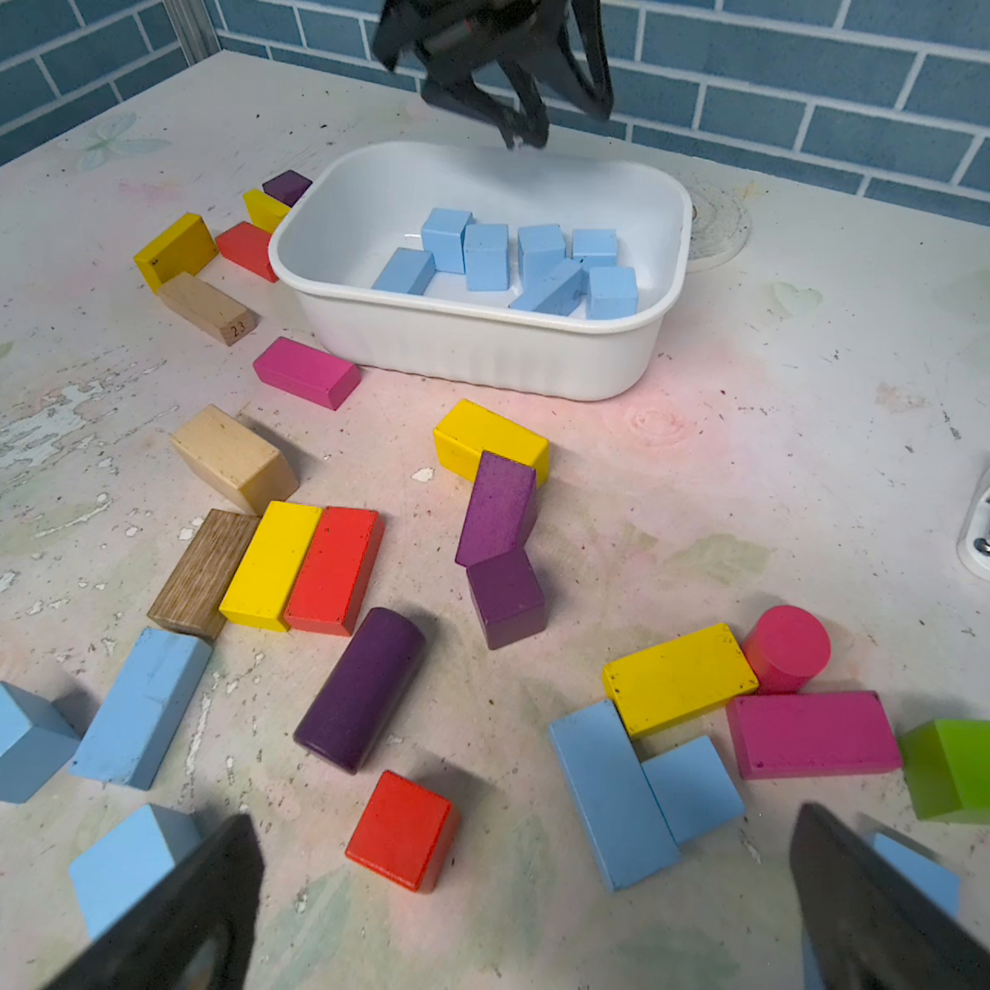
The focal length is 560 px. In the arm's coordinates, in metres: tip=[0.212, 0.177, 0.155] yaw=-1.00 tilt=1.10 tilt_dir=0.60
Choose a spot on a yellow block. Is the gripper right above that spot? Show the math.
Yellow block: pixel (671, 682)
Going straight down, the gripper lands at: (533, 897)
Gap right in the picture: about 0.060 m
Gap up in the picture: about 0.072 m
Picture right, in the arm's axes = (cos(yaw), sin(yaw)) = (cos(-1.00), sin(-1.00)) = (0.540, -0.841)
Picture up, in the arm's axes = (-sin(yaw), cos(yaw)) = (0.841, 0.540)
Move = gap right * picture right + gap up * picture up = 0.060 * (0.540, -0.841) + 0.072 * (0.841, 0.540) = (0.093, -0.012) m
Goal = tip + move = (0.212, 0.177) + (0.093, -0.012) = (0.305, 0.165) m
Length of the move = sqrt(0.093^2 + (-0.012)^2) = 0.094 m
Lined up (within 0.02 m)? 0.094 >= 0.02, so no
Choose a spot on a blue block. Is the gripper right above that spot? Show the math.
Blue block: pixel (127, 740)
Going straight down, the gripper lands at: (533, 897)
Gap right in the picture: about -0.168 m
Gap up in the picture: about 0.050 m
Picture right, in the arm's axes = (cos(yaw), sin(yaw)) = (cos(-1.00), sin(-1.00)) = (0.540, -0.841)
Picture up, in the arm's axes = (-sin(yaw), cos(yaw)) = (0.841, 0.540)
Move = gap right * picture right + gap up * picture up = -0.168 * (0.540, -0.841) + 0.050 * (0.841, 0.540) = (-0.049, 0.168) m
Goal = tip + move = (0.212, 0.177) + (-0.049, 0.168) = (0.163, 0.345) m
Length of the move = sqrt((-0.049)^2 + 0.168^2) = 0.175 m
Lined up (within 0.02 m)? 0.175 >= 0.02, so no
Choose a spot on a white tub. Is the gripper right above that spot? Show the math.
White tub: pixel (457, 335)
Going straight down, the gripper lands at: (533, 897)
Gap right in the picture: about -0.038 m
Gap up in the picture: about 0.249 m
Picture right, in the arm's axes = (cos(yaw), sin(yaw)) = (cos(-1.00), sin(-1.00)) = (0.540, -0.841)
Picture up, in the arm's axes = (-sin(yaw), cos(yaw)) = (0.841, 0.540)
Move = gap right * picture right + gap up * picture up = -0.038 * (0.540, -0.841) + 0.249 * (0.841, 0.540) = (0.189, 0.166) m
Goal = tip + move = (0.212, 0.177) + (0.189, 0.166) = (0.401, 0.343) m
Length of the move = sqrt(0.189^2 + 0.166^2) = 0.252 m
Lined up (within 0.02 m)? 0.252 >= 0.02, so no
